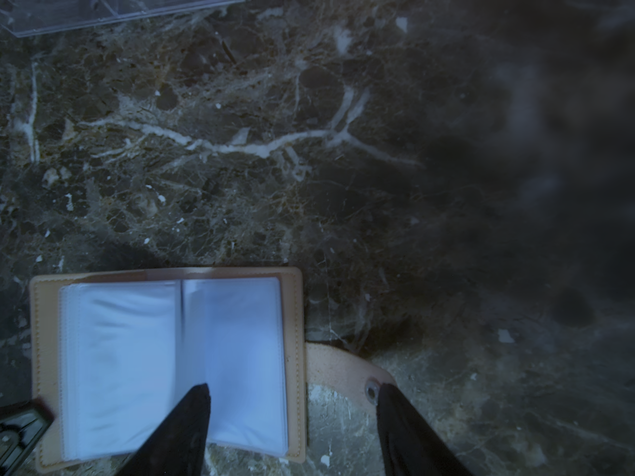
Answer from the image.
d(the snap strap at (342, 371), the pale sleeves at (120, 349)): 5 inches
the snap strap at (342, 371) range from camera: 6 inches
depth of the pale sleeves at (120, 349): 6 inches
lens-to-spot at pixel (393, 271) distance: 6 inches
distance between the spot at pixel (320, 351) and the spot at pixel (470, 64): 6 inches
